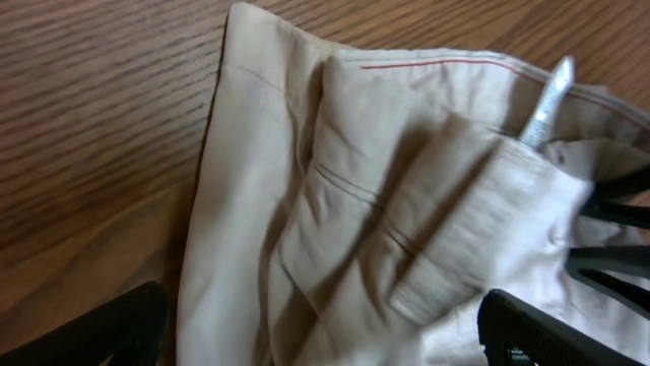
**Question:** Is the beige cloth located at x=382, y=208 positioned to the left or right of the gripper in this frame?
**Answer:** The beige cloth? right.

